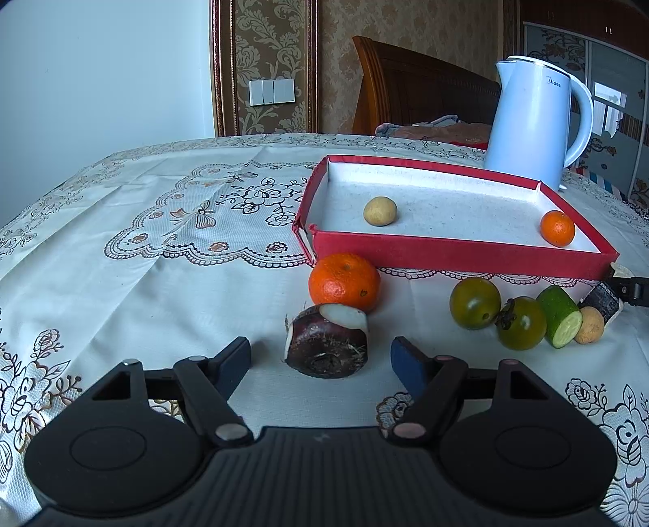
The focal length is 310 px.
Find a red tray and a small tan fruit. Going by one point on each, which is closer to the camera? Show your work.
Red tray: at (458, 250), depth: about 21.0 cm
Small tan fruit: at (380, 211), depth: about 27.0 cm
Depths: 21.0 < 27.0
Closer to the camera: red tray
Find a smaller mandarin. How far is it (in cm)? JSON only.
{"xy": [558, 228], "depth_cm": 24.8}
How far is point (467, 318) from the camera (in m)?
0.169
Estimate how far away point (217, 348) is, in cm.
16.5
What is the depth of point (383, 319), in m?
0.188
